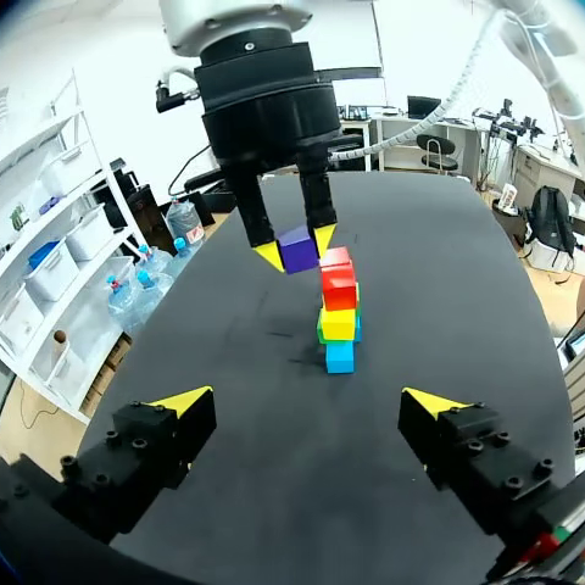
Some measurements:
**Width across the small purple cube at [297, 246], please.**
3.0 centimeters

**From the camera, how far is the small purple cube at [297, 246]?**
I'd say 21.8 centimeters.

